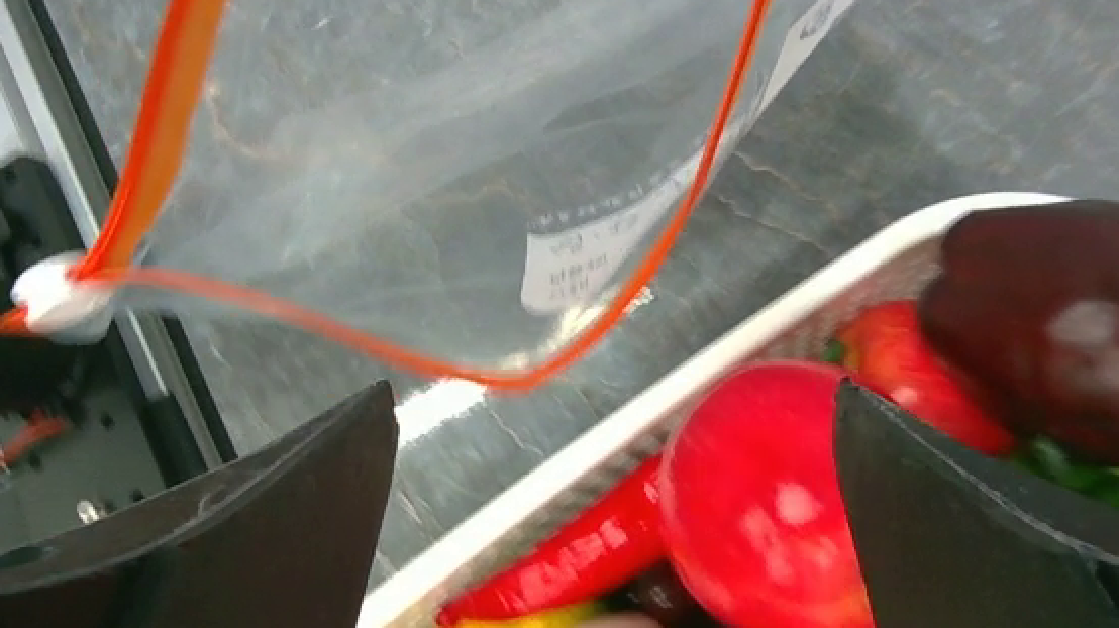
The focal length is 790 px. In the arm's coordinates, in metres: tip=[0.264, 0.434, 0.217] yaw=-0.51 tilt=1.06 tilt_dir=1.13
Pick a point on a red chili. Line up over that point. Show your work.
Red chili: at (611, 544)
Spot straight below the gripper: (658, 428)
Gap right in the image ≈ -0.016 m
Gap up in the image ≈ -0.037 m
Image right, in the arm's axes = (cos(yaw), sin(yaw)) = (cos(-0.51), sin(-0.51)) = (0.873, -0.488)
Image up, in the arm's axes = (-sin(yaw), cos(yaw)) = (0.488, 0.873)
Move = gap right × image right + gap up × image up = -0.016 × (0.873, -0.488) + (-0.037) × (0.488, 0.873) = (-0.032, -0.024) m
Goal = tip + move = (0.264, 0.434) + (-0.032, -0.024) = (0.232, 0.410) m
Length of the move = √((-0.032)² + (-0.024)²) = 0.040 m
Lined up before moving (within 0.02 m)? 0.040 ≥ 0.02, so no
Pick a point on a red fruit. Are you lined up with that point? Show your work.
Red fruit: at (750, 497)
Spot straight below the gripper: (658, 428)
Gap right in the image ≈ 0.028 m
Gap up in the image ≈ -0.019 m
Image right, in the arm's axes = (cos(yaw), sin(yaw)) = (cos(-0.51), sin(-0.51)) = (0.873, -0.488)
Image up, in the arm's axes = (-sin(yaw), cos(yaw)) = (0.488, 0.873)
Move = gap right × image right + gap up × image up = 0.028 × (0.873, -0.488) + (-0.019) × (0.488, 0.873) = (0.015, -0.030) m
Goal = tip + move = (0.264, 0.434) + (0.015, -0.030) = (0.279, 0.404) m
Length of the move = √(0.015² + (-0.030)²) = 0.034 m
Lined up (within 0.02 m)? 0.034 ≥ 0.02, so no
